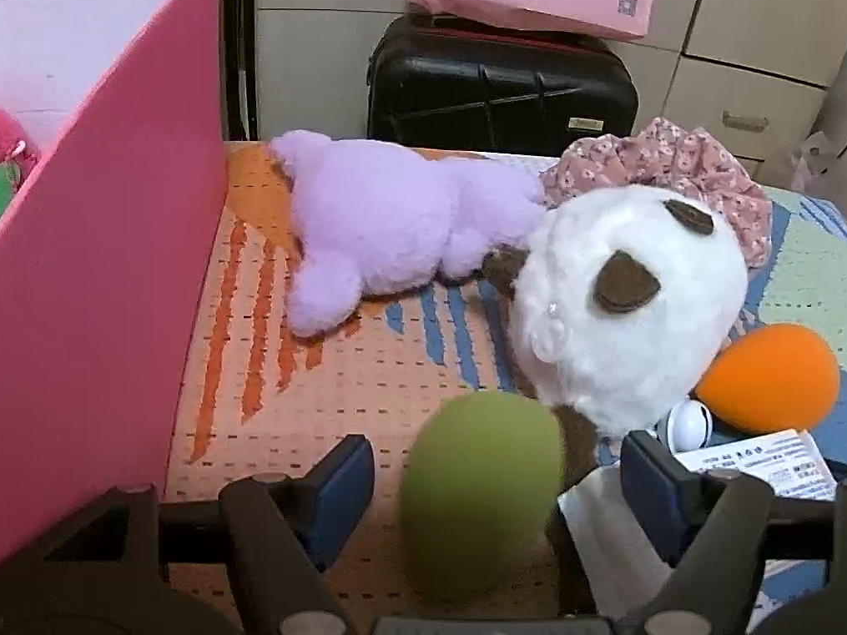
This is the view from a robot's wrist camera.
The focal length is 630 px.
(1) First claim: the green egg-shaped sponge at (479, 497) is nearer the camera than the purple plush at (384, 222). Second claim: the purple plush at (384, 222) is nearer the camera than the green egg-shaped sponge at (479, 497). Which is true, the second claim or the first claim?
Solution: the first claim
(2) Scanning the picture right to left like Arabic text, which would you reach first, the orange egg sponge at (775, 375) or the purple plush at (384, 222)?
Solution: the orange egg sponge
(3) An instruction says 'move ___ from the white plush at (630, 305) to reach the green egg-shaped sponge at (479, 497)' in the camera's view. Which word would make it wrong, right or left?
Solution: right
(4) Quick one: tapping the orange egg sponge at (775, 375) to move it nearer the green egg-shaped sponge at (479, 497). left or right side, as seen in the image?
Solution: right
